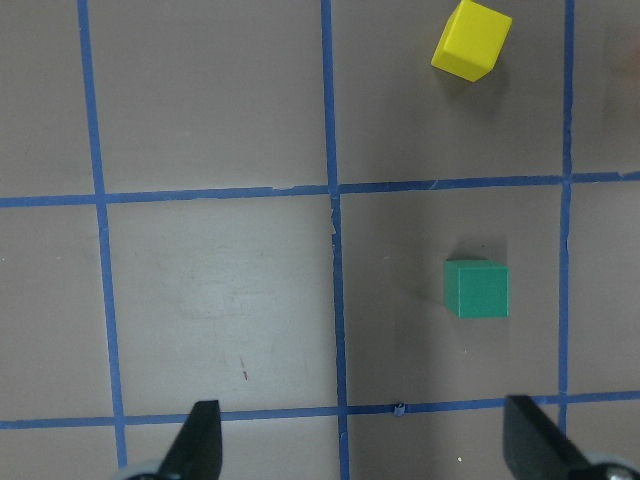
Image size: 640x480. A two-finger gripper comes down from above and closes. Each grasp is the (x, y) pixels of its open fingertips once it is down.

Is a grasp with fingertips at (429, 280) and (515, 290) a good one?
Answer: Yes

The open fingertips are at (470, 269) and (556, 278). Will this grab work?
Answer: No

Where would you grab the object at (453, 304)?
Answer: [[471, 243], [474, 328]]

